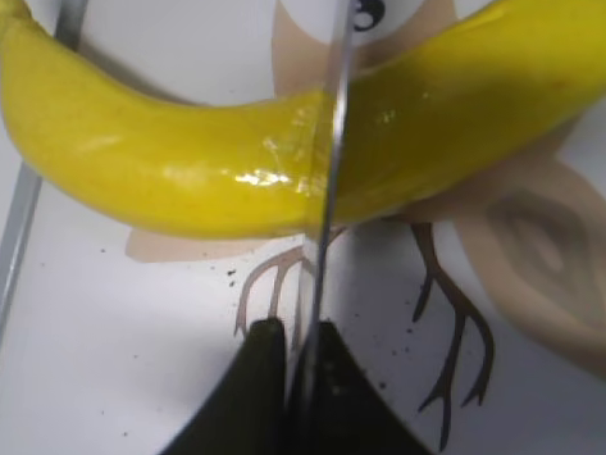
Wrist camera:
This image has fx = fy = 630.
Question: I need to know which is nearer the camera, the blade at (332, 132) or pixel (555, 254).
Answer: The blade at (332, 132)

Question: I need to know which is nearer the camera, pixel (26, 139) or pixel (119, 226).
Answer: Pixel (26, 139)

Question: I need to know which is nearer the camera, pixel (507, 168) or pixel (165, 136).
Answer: Pixel (165, 136)

